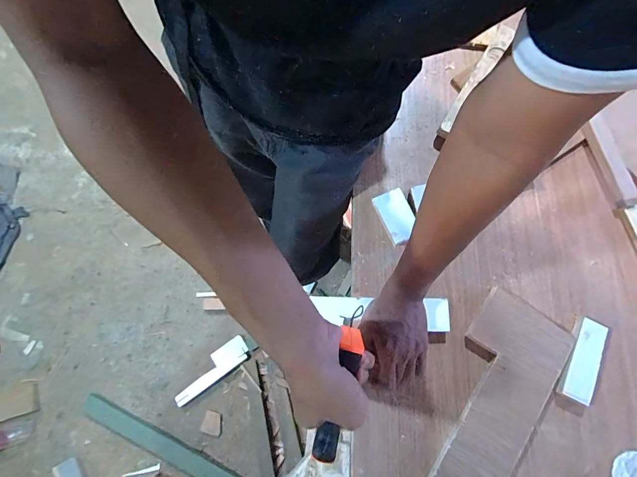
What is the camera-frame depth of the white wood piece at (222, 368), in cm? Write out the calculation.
Edge pixels: (174, 399), (247, 345)
True span parallel to the image plane ≈ 30.0 cm
Apparent span = sqrt((247 - 174)^2 + (399 - 345)^2) = 91 px
Focal length ≈ 350 px
Distance = focal length * true span / apparent span = 350 * 30.0 / 91 = 115.4 cm
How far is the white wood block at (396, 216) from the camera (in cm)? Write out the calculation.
Edge pixels: (381, 194), (406, 242)
True span parallel to the image plane ≈ 8.4 cm
Apparent span = sqrt((406 - 381)^2 + (242 - 194)^2) = 54 px
Distance = focal length * true span / apparent span = 350 * 8.4 / 54 = 54.4 cm
